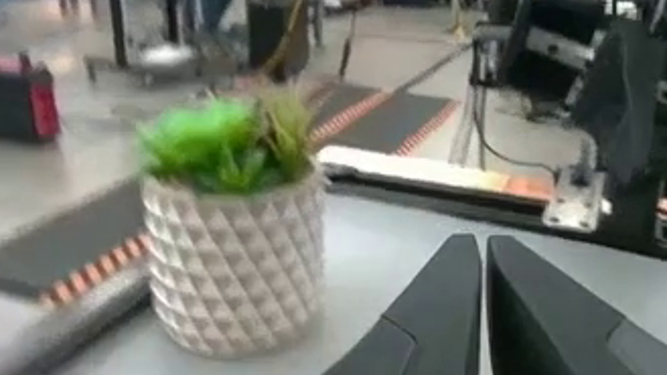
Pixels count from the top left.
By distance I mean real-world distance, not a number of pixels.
Between pixel (236, 5) and pixel (112, 197), the distance is 227.4 cm.
Pixel (639, 27) appears at a camera distance of 29.0 cm.
The extra depth of pixel (463, 226) over pixel (270, 292) is 19.9 cm.
From pixel (112, 71) to pixel (270, 292) it is 432.4 cm.
The direct distance between pixel (463, 226) and pixel (639, 27) works out to 40.9 cm.
Ranking pixel (236, 5) and pixel (112, 197) by depth, the farther comes out as pixel (236, 5).
